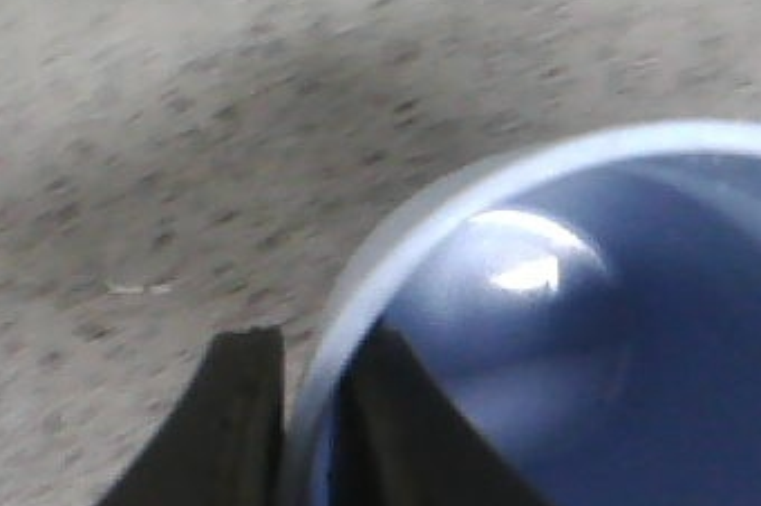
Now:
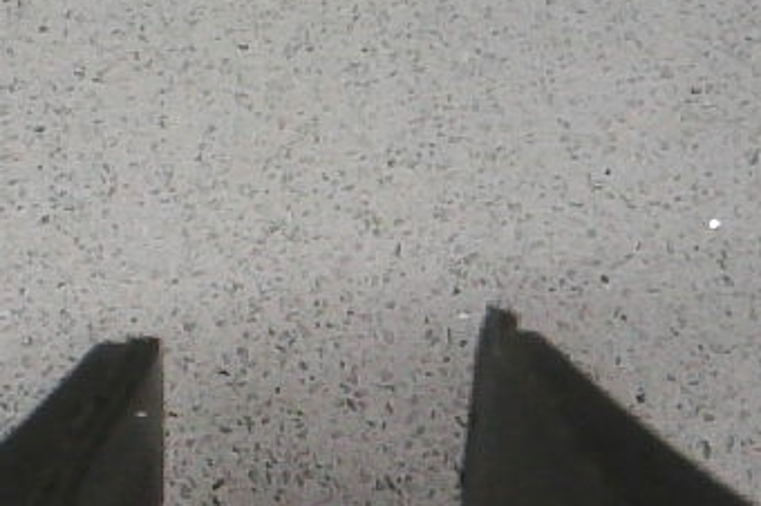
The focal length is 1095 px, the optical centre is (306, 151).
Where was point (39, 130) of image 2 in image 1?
out of view
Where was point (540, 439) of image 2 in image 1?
on the gripper
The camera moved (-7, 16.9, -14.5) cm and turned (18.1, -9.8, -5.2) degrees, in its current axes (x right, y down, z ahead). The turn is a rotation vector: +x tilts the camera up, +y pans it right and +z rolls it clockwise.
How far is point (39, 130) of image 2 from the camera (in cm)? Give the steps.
Same point in image 1: out of view, so can't triangulate
Depth ≈ 33.6 cm
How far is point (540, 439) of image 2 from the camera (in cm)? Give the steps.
Same point in image 1: it moves with the camera, so can't triangulate
Depth ≈ 9.8 cm
